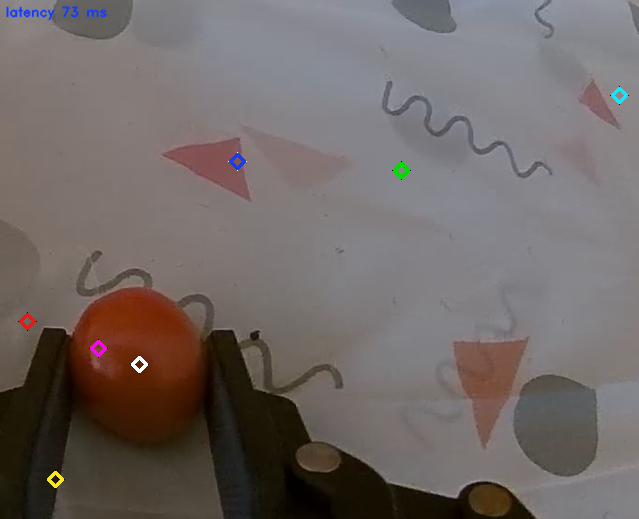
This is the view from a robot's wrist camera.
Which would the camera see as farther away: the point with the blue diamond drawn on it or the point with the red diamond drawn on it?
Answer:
The point with the blue diamond drawn on it.
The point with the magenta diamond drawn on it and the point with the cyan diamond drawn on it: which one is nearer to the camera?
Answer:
The point with the magenta diamond drawn on it.
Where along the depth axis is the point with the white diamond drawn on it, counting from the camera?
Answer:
99 mm.
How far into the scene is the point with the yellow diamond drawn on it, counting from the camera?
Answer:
86 mm.
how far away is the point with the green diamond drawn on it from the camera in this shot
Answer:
179 mm.
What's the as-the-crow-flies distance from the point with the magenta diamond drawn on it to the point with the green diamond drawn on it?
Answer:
112 mm.
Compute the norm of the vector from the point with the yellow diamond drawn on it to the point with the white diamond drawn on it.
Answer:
26 mm.
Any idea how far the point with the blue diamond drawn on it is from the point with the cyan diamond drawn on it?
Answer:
198 mm.
